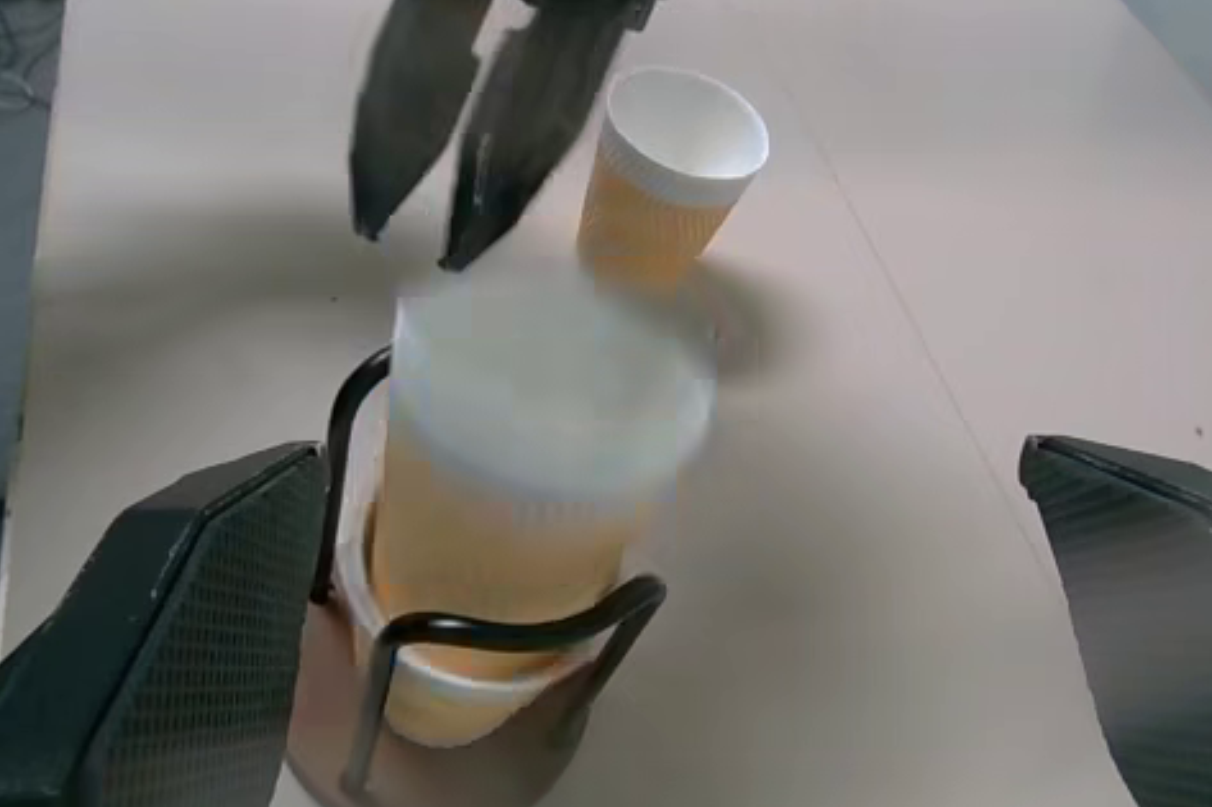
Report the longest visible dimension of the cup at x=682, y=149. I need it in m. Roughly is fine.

0.09 meters.

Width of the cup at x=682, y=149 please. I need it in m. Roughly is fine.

0.06 meters.

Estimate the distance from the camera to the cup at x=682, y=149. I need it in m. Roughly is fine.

0.41 meters.

